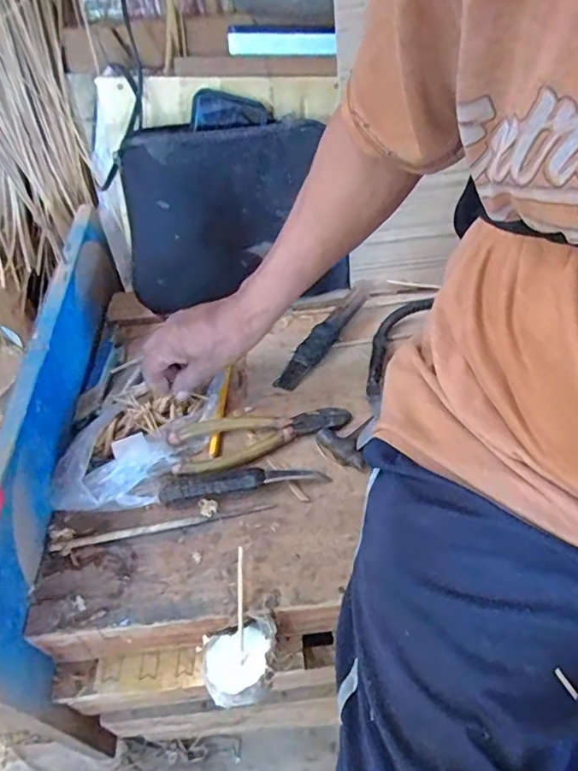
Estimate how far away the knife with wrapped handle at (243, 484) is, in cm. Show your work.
Endpoints: (157, 495), (325, 473)
Physical size ≈ 14.8 cm
Size in the image = √((325 - 157)² + (495 - 473)²) = 169 px
Focal length ≈ 530 px
Distance = focal length × physical size / size in the image = 530 × 14.8 / 169 = 46.4 cm
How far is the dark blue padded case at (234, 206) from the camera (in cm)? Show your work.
Endpoints: (119, 154), (314, 154)
Physical size ≈ 21.4 cm
Size in the image = 314 - 119 = 195 px
Distance = focal length × physical size / size in the image = 530 × 21.4 / 195 = 58.2 cm
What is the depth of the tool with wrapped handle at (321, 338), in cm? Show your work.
Endpoints: (364, 285), (281, 389)
Physical size ≈ 14.7 cm
Size in the image = √((364 - 281)² + (389 - 285)²) = 133 px
Distance = focal length × physical size / size in the image = 530 × 14.7 / 133 = 58.6 cm
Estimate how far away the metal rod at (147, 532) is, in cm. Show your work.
Endpoints: (56, 552), (262, 505)
Physical size ≈ 17.7 cm
Size in the image = √((262 - 56)² + (552 - 505)²) = 211 px
Distance = focal length × physical size / size in the image = 530 × 17.7 / 211 = 44.5 cm
